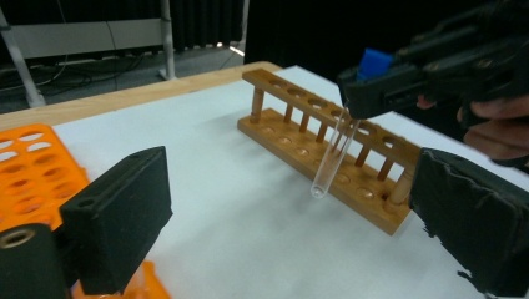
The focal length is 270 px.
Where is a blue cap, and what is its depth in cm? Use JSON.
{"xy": [376, 61], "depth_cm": 15.9}
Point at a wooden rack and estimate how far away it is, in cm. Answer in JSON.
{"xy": [368, 191], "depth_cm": 30.4}
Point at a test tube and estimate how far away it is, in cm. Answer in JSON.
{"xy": [351, 126], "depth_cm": 19.4}
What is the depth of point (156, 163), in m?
0.083
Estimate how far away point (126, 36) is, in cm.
154.6
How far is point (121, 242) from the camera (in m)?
0.067
